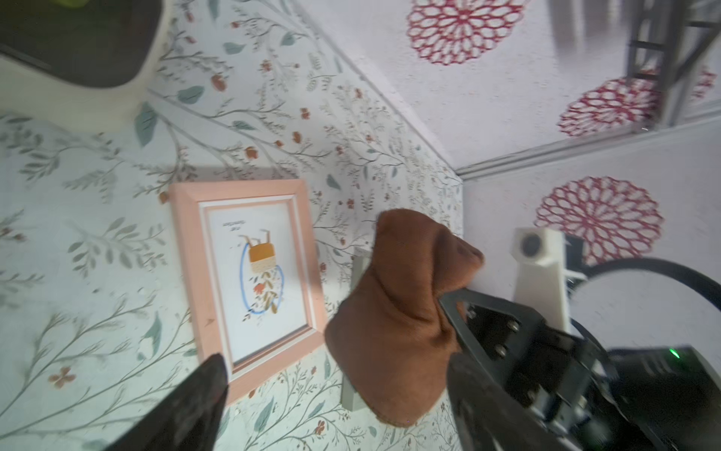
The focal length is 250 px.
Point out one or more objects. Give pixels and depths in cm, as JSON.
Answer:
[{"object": "brown cloth", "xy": [402, 312], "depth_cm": 18.9}]

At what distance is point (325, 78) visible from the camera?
374 millimetres

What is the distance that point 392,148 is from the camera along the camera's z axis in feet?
1.601

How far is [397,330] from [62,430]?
0.766ft

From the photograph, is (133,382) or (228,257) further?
(228,257)

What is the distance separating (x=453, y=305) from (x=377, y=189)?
274mm

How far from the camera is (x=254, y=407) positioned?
25.4 centimetres

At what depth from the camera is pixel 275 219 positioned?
290mm

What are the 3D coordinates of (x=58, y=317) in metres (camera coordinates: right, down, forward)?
(-0.192, 0.060, 0.169)

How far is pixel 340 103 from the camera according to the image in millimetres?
390

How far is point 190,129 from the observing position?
0.783 feet

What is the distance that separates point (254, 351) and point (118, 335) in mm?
113

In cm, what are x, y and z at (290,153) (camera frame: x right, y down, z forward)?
(-6.6, -8.1, 31.5)

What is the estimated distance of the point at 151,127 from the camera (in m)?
0.217

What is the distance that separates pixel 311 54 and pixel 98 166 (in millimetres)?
286

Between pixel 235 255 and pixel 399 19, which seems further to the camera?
pixel 399 19

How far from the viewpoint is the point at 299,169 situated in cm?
32.2

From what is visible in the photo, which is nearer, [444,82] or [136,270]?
[136,270]
